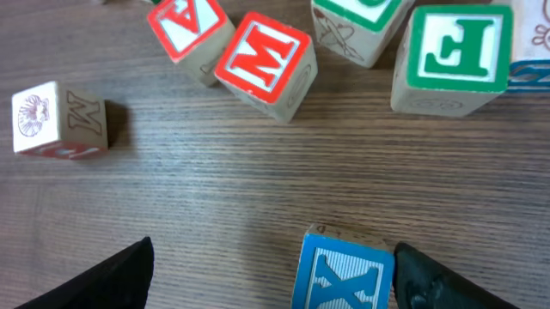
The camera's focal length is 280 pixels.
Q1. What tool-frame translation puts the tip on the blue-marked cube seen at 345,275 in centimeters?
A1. 2.4 cm to the right, then 0.3 cm down, then 0.6 cm back

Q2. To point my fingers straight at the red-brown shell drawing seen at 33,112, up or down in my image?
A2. Up

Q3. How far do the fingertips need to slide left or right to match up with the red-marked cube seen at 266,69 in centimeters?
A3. 0.2 cm to the left

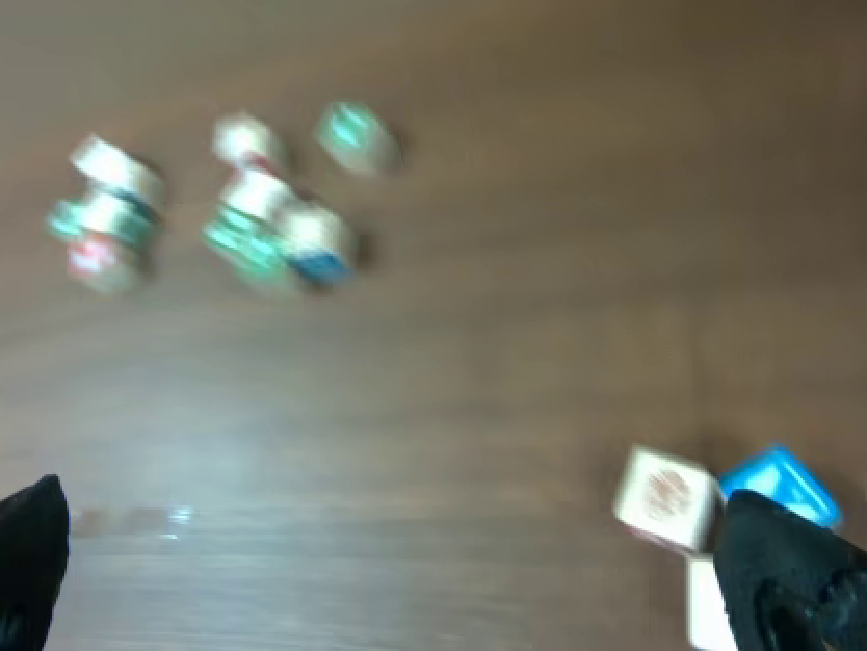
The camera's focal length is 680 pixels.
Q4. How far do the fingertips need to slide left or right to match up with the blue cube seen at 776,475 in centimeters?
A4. 14.6 cm to the right

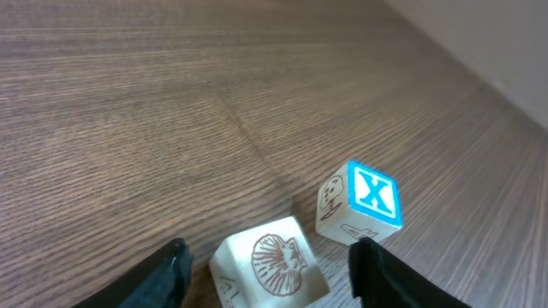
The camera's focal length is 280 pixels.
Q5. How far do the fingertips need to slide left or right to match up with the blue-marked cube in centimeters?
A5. 3.8 cm to the right

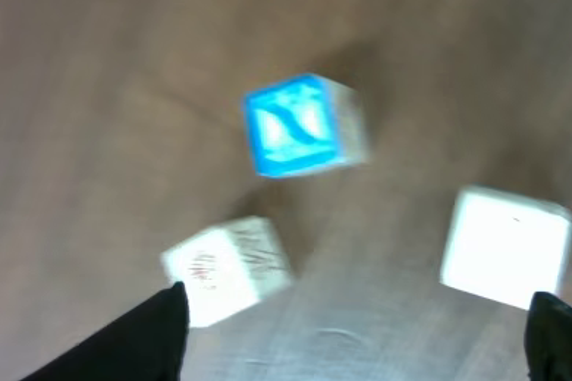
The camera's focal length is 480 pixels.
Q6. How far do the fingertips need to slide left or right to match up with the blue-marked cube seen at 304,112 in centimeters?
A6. 1.8 cm to the left

